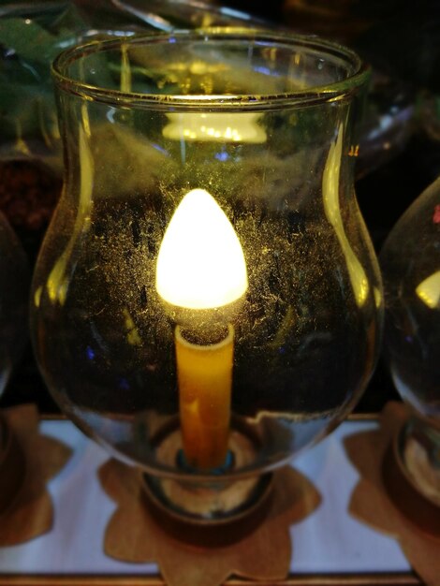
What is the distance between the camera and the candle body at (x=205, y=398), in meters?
about 0.332 m
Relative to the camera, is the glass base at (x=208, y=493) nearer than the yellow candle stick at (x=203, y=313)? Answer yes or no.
no
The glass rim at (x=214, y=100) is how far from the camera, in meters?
about 0.268 m
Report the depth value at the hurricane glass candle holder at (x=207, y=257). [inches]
about 11.8 in
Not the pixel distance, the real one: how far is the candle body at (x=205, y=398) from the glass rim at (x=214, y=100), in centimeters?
about 11.7 cm
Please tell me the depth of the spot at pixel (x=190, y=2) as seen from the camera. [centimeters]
about 41.9 cm
